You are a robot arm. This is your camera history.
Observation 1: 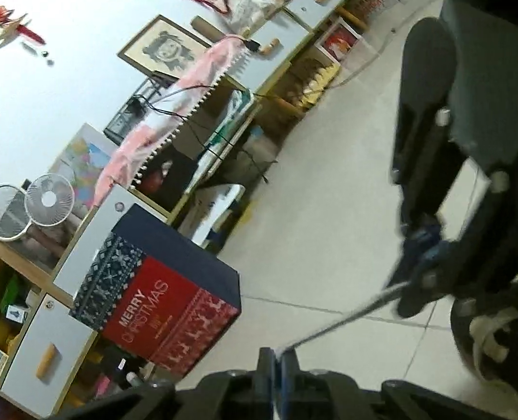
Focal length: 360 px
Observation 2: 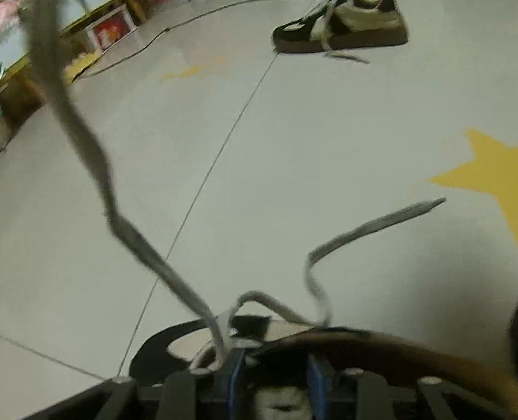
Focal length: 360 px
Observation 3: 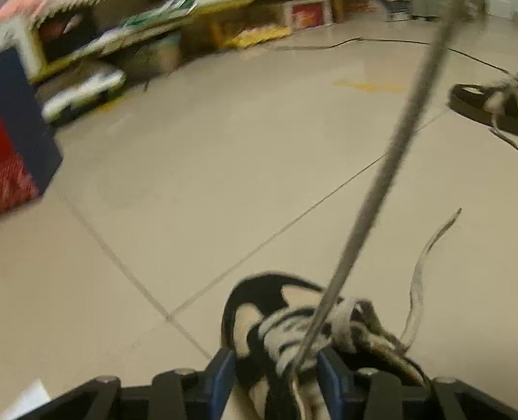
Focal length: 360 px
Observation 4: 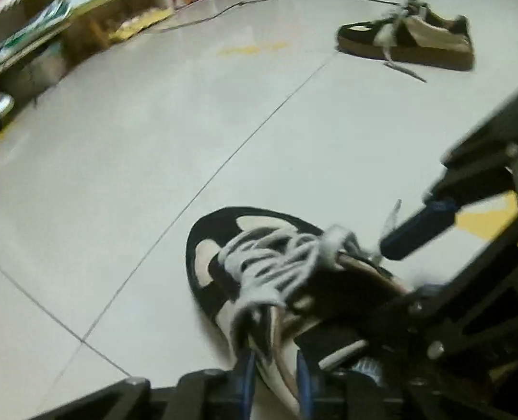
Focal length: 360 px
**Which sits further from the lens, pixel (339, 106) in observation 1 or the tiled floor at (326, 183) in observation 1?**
Looks like pixel (339, 106) in observation 1.

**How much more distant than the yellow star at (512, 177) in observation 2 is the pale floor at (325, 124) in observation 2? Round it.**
The pale floor at (325, 124) in observation 2 is 5 inches farther back.

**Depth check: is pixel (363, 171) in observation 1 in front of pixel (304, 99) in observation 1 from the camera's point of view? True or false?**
true

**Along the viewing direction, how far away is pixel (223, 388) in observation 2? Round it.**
4 inches, roughly.

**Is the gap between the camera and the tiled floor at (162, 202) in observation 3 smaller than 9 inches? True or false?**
false

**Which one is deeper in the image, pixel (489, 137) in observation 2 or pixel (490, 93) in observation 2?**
Pixel (490, 93) in observation 2, I'd say.

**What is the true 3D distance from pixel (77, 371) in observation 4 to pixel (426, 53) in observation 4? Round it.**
25 inches

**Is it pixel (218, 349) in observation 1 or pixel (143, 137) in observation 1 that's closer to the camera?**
Pixel (218, 349) in observation 1 is closest.

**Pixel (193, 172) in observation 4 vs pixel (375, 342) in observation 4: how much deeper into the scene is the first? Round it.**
That's about 10 inches.

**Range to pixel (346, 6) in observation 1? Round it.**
Looks like 65 inches.

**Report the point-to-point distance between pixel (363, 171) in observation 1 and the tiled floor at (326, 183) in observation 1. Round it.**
Roughly 5 inches in a straight line.

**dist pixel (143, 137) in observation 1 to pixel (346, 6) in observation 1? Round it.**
Estimated: 51 inches.

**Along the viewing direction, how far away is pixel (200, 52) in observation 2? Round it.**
Around 31 inches.

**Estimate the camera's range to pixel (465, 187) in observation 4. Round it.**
6 inches from the camera.

